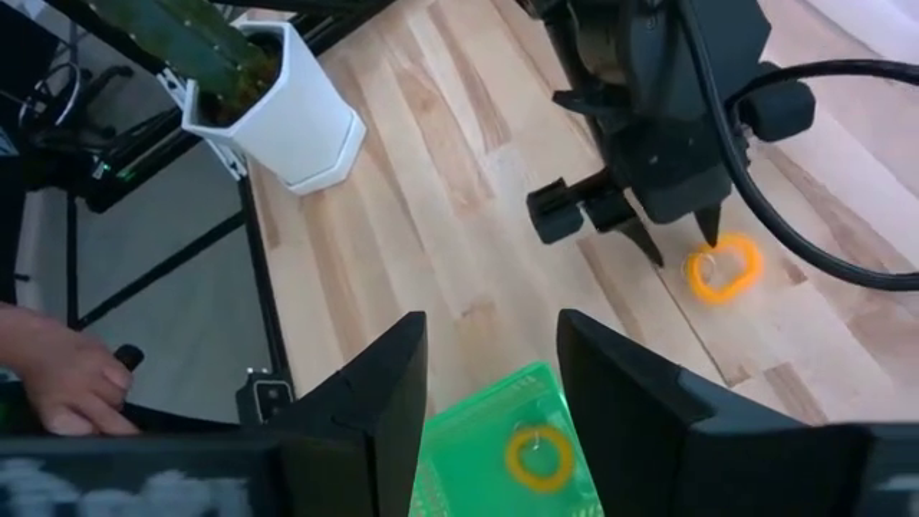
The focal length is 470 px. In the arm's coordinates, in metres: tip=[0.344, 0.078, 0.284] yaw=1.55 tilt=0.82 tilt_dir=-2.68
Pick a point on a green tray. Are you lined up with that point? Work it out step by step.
Green tray: pixel (467, 486)
Going straight down, the gripper lands at: (639, 399)
Gap right in the picture ≈ -0.141 m
Gap up in the picture ≈ -0.067 m
Picture right, in the arm's axes = (cos(yaw), sin(yaw)) = (cos(1.55), sin(1.55)) = (0.021, 1.000)
Picture up, in the arm's axes = (-sin(yaw), cos(yaw)) = (-1.000, 0.021)
Move = gap right × picture right + gap up × picture up = -0.141 × (0.021, 1.000) + (-0.067) × (-1.000, 0.021) = (0.064, -0.142) m
Goal = tip + move = (0.344, 0.078) + (0.064, -0.142) = (0.408, -0.064) m
Distance to move = √(0.064² + (-0.142)²) = 0.156 m
Lined up (within 0.02 m)? 0.156 ≥ 0.02, so no
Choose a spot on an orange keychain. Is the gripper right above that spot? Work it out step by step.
Orange keychain: pixel (738, 243)
Going straight down, the gripper lands at: (639, 399)
Gap right in the picture ≈ 0.087 m
Gap up in the picture ≈ 0.114 m
Picture right, in the arm's axes = (cos(yaw), sin(yaw)) = (cos(1.55), sin(1.55)) = (0.021, 1.000)
Picture up, in the arm's axes = (-sin(yaw), cos(yaw)) = (-1.000, 0.021)
Move = gap right × picture right + gap up × picture up = 0.087 × (0.021, 1.000) + 0.114 × (-1.000, 0.021) = (-0.112, 0.089) m
Goal = tip + move = (0.344, 0.078) + (-0.112, 0.089) = (0.232, 0.167) m
Distance to move = √((-0.112)² + 0.089²) = 0.143 m
Lined up (within 0.02 m)? 0.143 ≥ 0.02, so no
